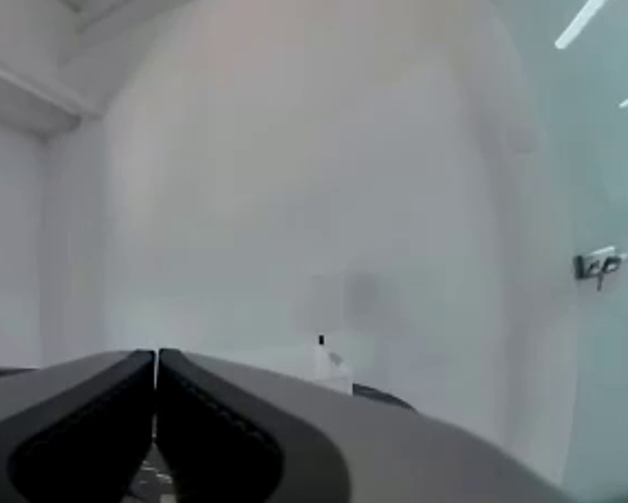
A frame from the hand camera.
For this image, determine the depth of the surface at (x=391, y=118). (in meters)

1.26m

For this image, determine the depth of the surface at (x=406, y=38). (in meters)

1.25m

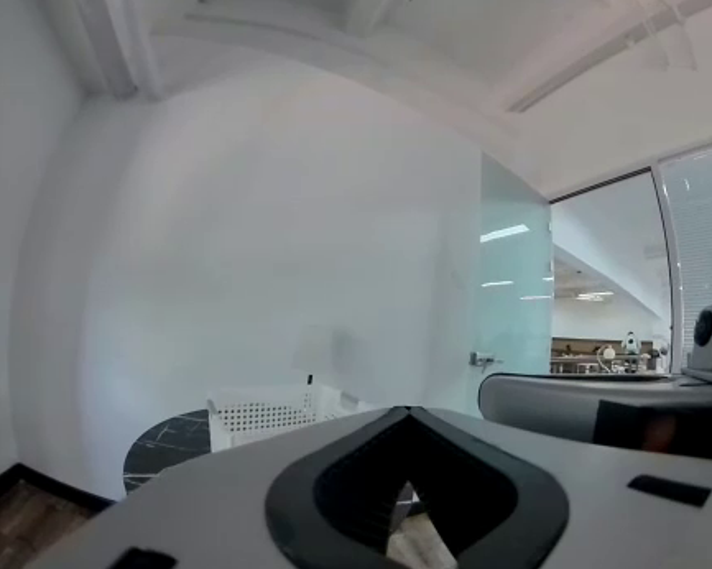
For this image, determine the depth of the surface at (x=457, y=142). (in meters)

1.48m

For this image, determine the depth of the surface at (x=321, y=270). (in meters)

1.15m

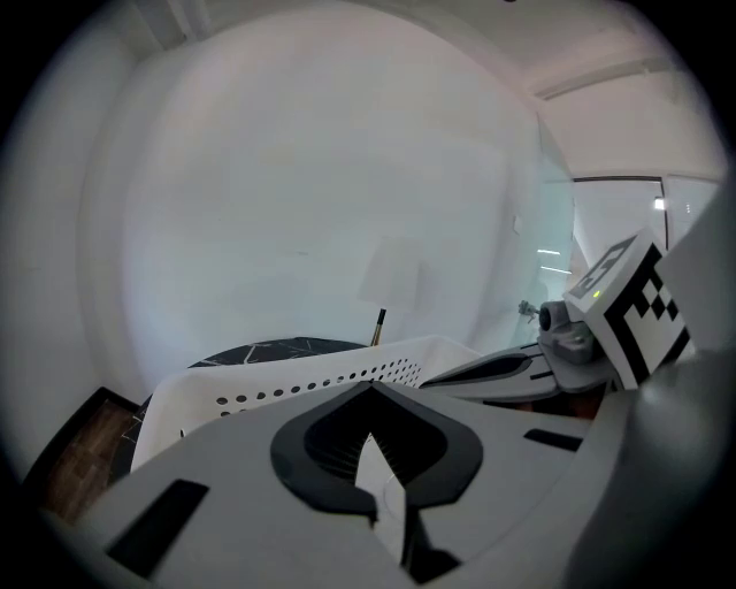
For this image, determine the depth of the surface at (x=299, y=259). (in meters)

0.53m

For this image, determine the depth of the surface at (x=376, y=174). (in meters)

0.52m

